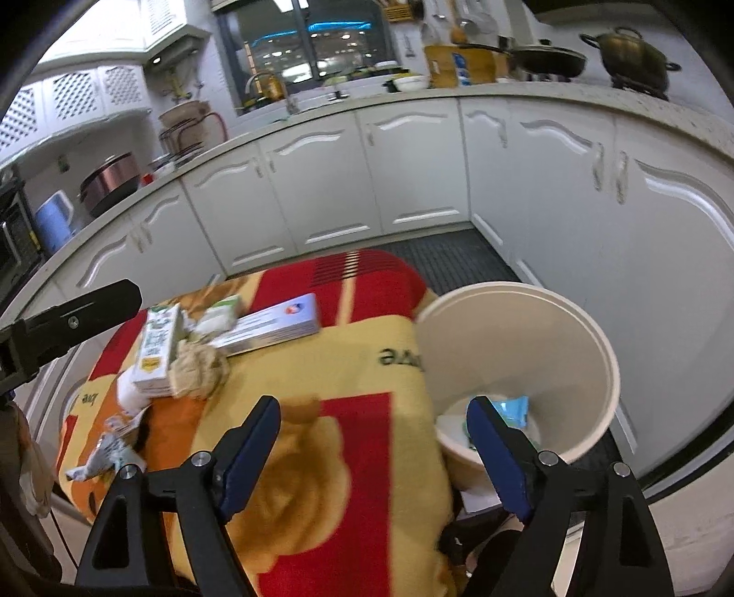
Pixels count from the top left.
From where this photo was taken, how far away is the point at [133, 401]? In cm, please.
The depth of the point at [133, 401] is 23.3 cm.
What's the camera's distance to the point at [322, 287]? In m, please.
Seen from the camera, the point at [322, 287] lies at a depth of 0.329 m.
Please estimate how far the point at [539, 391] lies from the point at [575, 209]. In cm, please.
The point at [575, 209] lies at a distance from the point at [539, 391] of about 45.7 cm.
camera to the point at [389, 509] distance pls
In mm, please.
The point at [389, 509] has a depth from the camera of 148 mm.
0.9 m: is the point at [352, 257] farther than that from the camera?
Nope
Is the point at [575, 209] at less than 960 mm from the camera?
Yep
